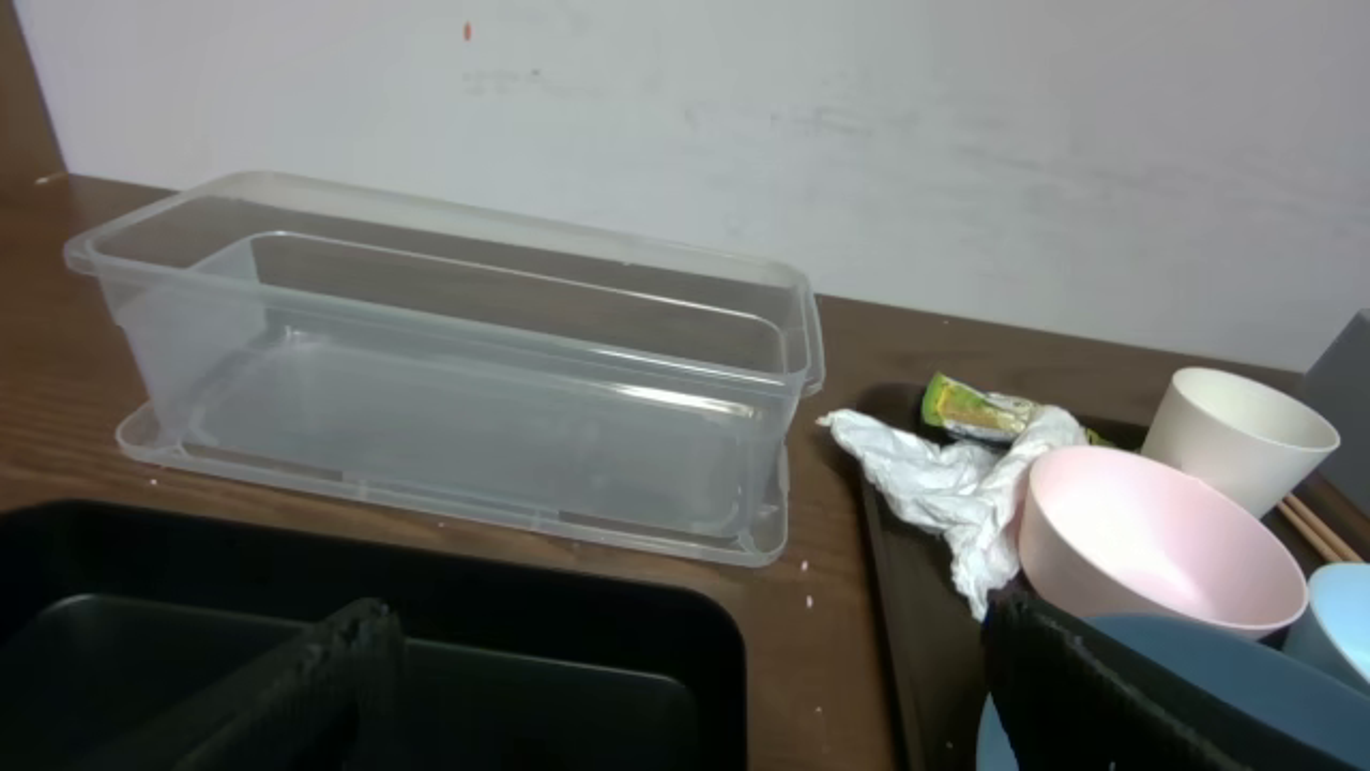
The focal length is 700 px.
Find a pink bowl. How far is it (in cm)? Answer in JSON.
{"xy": [1139, 545], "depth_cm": 37.1}
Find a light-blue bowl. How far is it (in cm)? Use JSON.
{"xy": [1330, 635], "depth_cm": 28.0}
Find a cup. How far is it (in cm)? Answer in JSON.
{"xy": [1238, 435], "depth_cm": 34.3}
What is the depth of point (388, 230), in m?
0.407
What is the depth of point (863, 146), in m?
0.565
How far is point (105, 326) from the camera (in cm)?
42.6
